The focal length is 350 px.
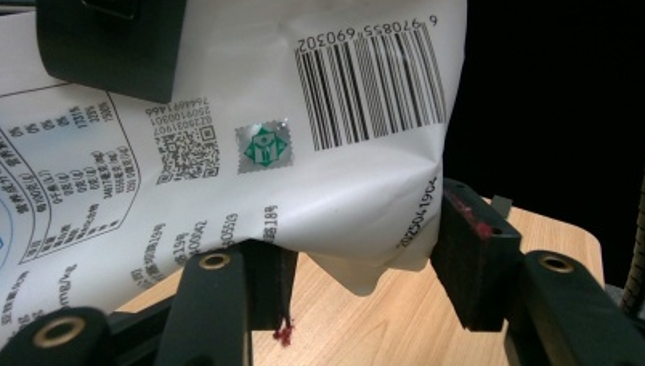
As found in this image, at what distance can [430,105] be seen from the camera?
74mm

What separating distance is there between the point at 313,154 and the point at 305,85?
15 mm

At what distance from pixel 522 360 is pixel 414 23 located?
0.069 m

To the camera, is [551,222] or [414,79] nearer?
[414,79]

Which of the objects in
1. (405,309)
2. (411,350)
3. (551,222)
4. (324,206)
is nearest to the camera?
(324,206)

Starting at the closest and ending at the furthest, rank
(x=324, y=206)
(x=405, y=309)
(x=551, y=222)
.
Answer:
(x=324, y=206)
(x=405, y=309)
(x=551, y=222)

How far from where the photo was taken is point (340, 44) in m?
0.073

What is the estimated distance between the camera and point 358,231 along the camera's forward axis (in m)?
0.073

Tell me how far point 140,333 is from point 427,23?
0.082 metres

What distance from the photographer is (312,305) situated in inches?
9.73

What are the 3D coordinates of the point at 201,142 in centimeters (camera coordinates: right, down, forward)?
(-2.7, -0.9, 7.7)

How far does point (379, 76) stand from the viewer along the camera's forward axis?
0.243ft

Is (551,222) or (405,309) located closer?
(405,309)

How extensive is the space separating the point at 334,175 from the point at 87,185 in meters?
0.055

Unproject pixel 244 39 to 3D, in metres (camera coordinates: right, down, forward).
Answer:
(-0.016, -0.030, 0.072)

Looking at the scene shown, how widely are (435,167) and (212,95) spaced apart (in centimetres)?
5.0

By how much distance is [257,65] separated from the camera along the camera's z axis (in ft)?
0.241

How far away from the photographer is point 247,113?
7.6cm

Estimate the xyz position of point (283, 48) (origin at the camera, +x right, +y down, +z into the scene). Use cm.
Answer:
(-0.8, -2.8, 7.3)

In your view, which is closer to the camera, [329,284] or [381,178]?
[381,178]

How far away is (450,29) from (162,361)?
7.8cm

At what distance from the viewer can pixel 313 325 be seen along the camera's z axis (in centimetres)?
23.3

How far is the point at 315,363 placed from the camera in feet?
0.682
